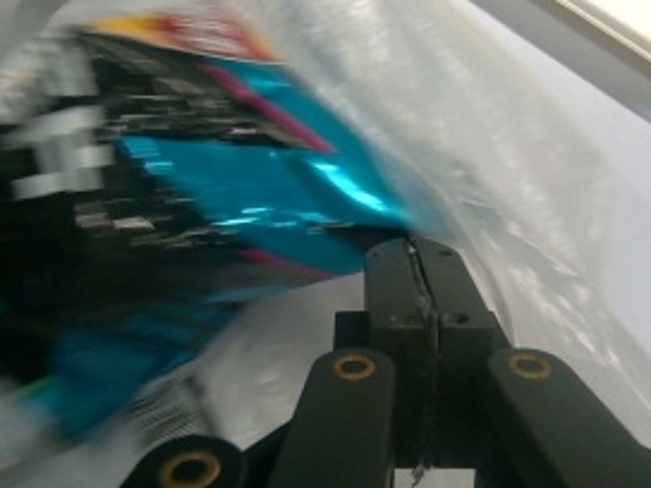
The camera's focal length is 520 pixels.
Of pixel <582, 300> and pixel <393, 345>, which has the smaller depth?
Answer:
pixel <393, 345>
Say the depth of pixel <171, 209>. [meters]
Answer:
0.116
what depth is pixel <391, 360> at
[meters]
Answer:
0.073
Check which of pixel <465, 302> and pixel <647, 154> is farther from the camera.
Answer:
pixel <647, 154>
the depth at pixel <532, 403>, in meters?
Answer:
0.062
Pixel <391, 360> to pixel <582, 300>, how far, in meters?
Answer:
0.138
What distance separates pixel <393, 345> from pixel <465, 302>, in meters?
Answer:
0.015
